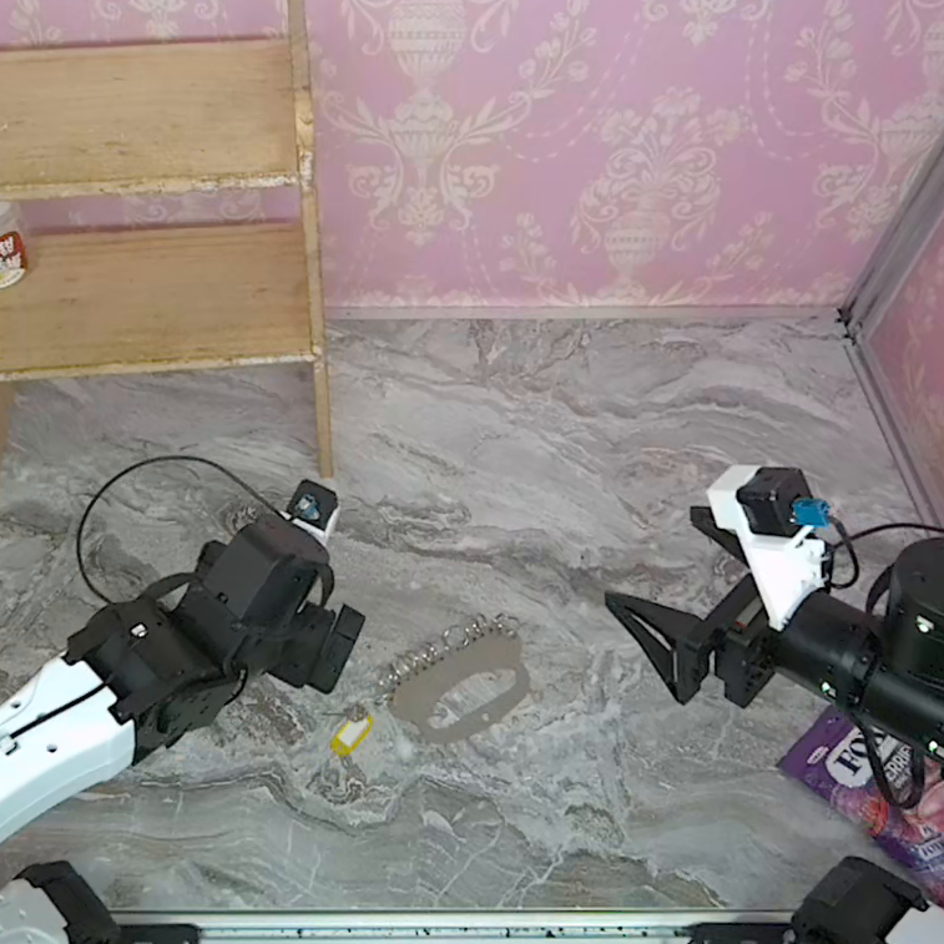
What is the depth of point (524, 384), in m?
1.163
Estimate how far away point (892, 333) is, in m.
1.220
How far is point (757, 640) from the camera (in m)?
0.544
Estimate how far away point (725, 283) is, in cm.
124.0
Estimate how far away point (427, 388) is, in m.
1.158
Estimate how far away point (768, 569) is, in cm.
53.1
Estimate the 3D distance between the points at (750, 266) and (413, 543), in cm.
59.9
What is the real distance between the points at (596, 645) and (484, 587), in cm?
12.6
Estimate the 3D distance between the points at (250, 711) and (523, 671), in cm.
27.1
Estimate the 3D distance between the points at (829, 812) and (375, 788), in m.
0.405
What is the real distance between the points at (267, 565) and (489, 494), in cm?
52.1
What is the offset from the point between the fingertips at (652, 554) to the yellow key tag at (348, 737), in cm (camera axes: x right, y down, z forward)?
-21.5, 21.0, 23.2
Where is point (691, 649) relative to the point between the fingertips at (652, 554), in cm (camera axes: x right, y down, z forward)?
-0.9, 3.9, -10.2
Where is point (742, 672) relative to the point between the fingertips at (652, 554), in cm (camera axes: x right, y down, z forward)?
2.5, 5.5, -9.3
